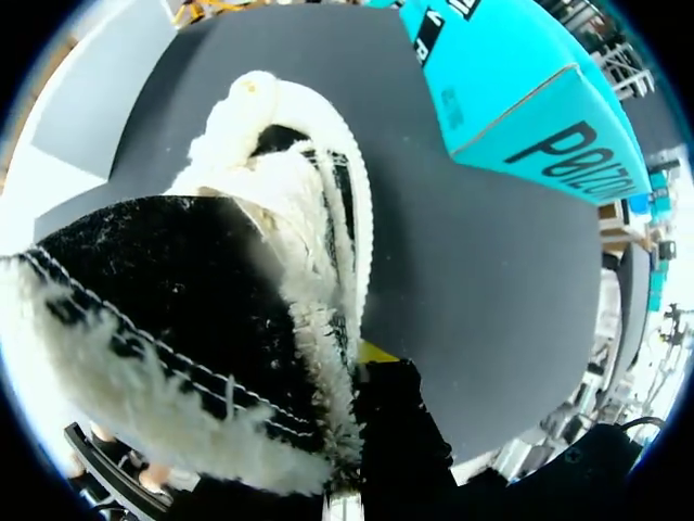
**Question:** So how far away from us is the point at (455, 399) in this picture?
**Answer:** 18.2 cm

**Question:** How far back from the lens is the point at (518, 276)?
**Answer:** 19.4 cm

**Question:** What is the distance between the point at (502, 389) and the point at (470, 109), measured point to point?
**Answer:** 29.1 cm

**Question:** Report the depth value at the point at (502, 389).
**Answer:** 19.1 cm

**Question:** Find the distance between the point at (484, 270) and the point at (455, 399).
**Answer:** 13.3 cm

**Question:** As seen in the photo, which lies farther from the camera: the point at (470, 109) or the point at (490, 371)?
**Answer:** the point at (490, 371)

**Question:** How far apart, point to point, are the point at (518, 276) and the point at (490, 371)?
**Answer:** 10.6 cm

